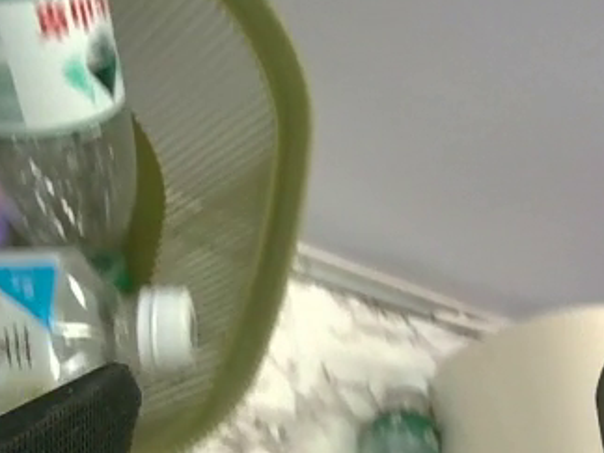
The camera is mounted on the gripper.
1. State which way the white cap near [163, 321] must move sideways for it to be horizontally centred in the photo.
right
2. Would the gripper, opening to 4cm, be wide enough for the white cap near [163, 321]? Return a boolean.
True
